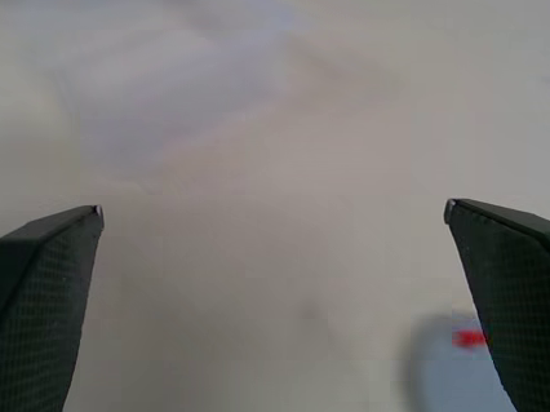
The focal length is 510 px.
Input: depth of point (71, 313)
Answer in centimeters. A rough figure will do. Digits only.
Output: 8
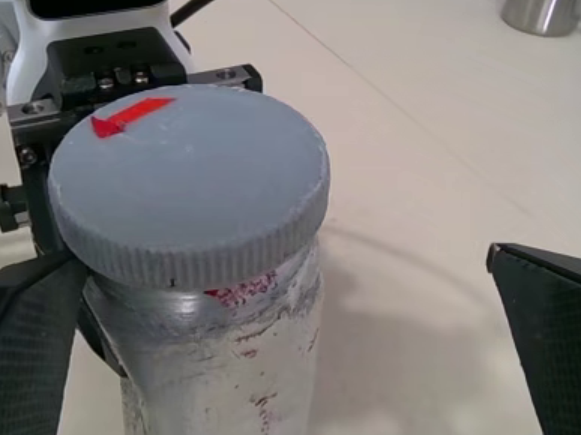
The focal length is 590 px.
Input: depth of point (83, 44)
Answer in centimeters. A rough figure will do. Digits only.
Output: 17
